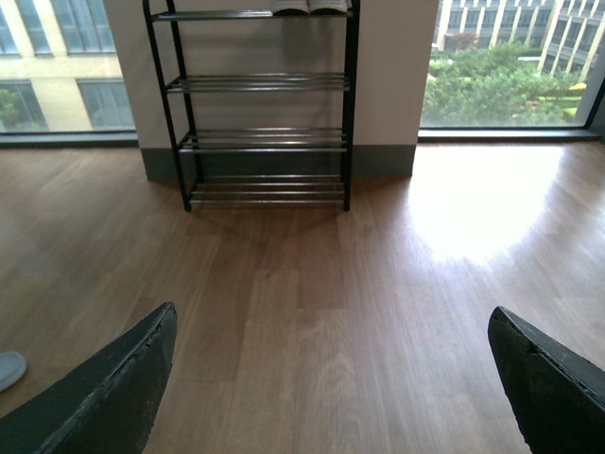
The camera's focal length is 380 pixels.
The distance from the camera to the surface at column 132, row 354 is 7.6 cm.
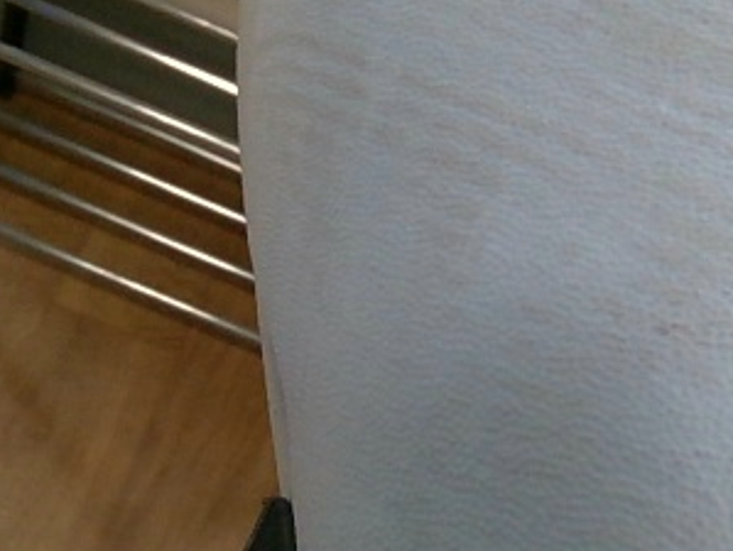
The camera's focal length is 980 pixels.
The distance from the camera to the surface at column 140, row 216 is 75.7 cm.
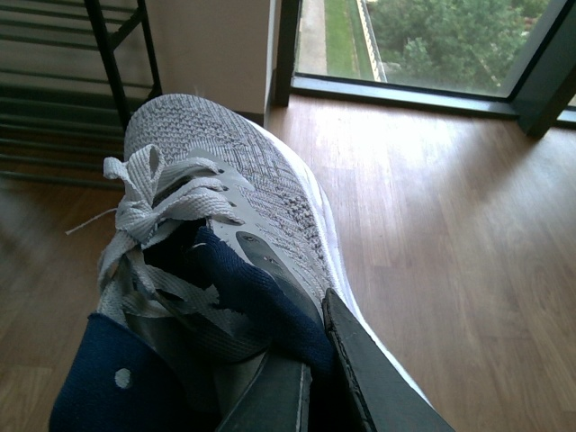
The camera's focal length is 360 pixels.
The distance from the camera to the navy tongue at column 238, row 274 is 8.0 cm.
